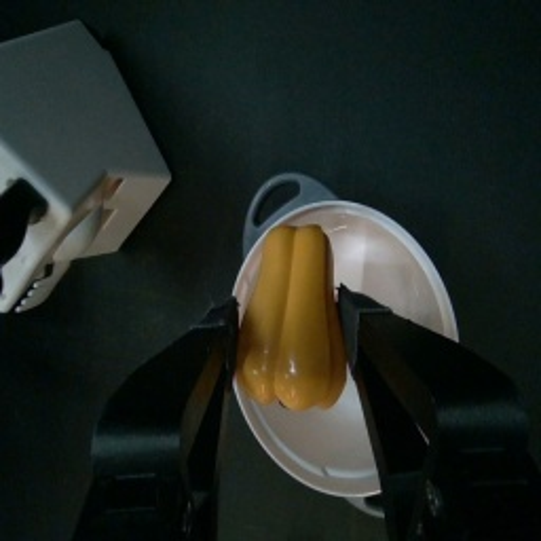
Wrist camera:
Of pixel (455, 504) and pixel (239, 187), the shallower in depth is pixel (455, 504).
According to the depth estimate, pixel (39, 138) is 0.163 m from the camera.
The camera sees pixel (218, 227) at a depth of 0.247 m.
